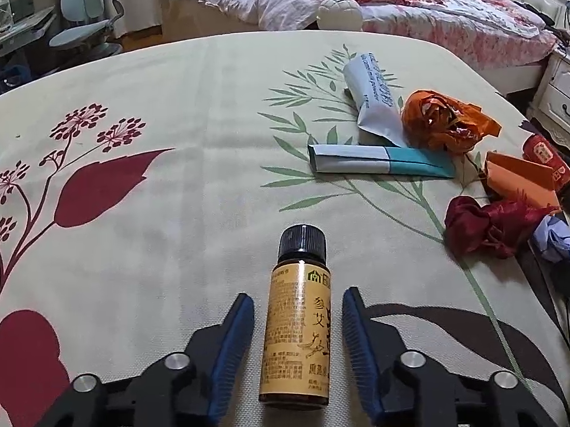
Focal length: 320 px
the small brown bottle depth value (m):
0.100
the orange wrapper at [437, 121] ↔ the small brown bottle at [296, 338] distance (m):
0.156
the small brown bottle aperture needed (m):
0.022
